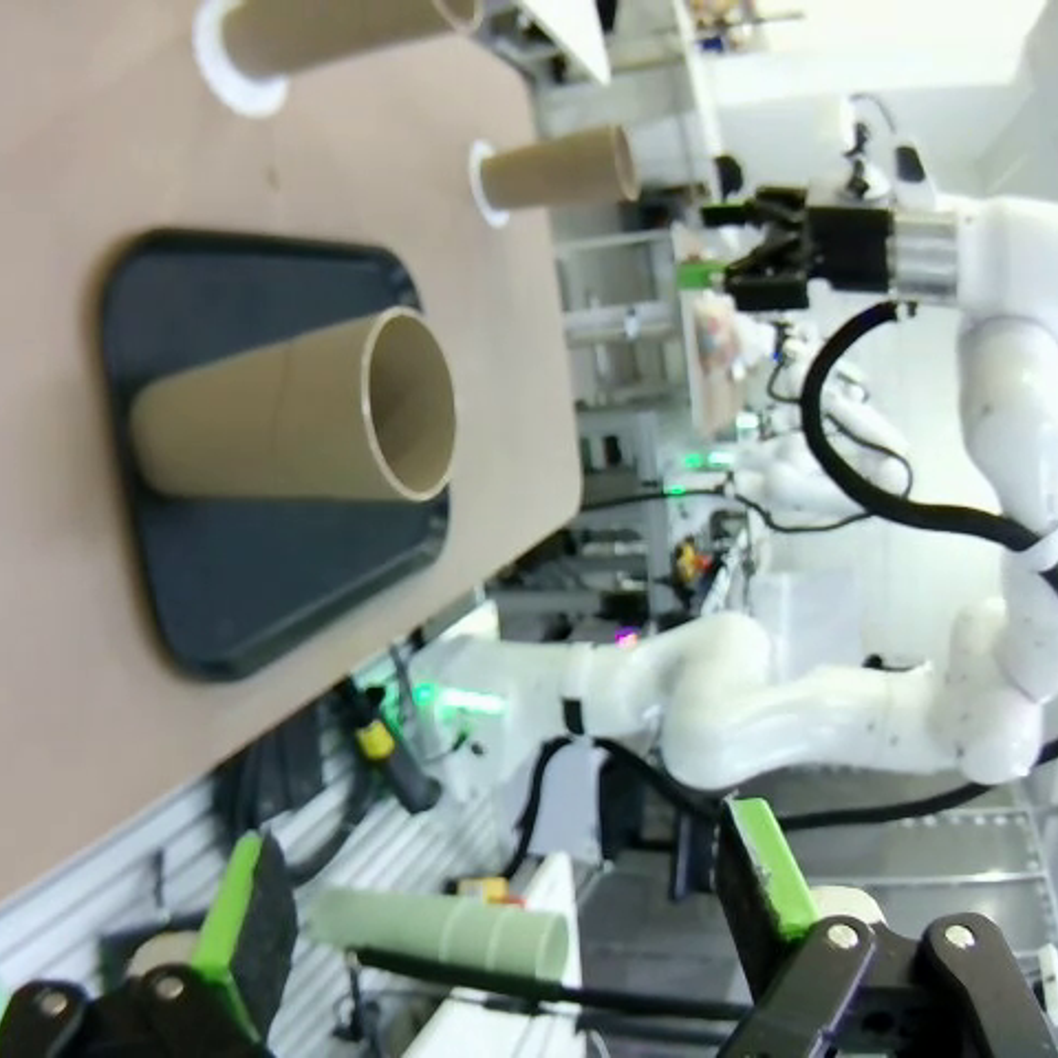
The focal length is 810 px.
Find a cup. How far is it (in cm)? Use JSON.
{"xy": [338, 413], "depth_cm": 32.3}
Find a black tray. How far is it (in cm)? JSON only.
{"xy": [245, 574], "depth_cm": 48.4}
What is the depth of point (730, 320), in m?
2.005
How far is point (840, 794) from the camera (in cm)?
398.0
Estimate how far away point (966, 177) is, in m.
3.719
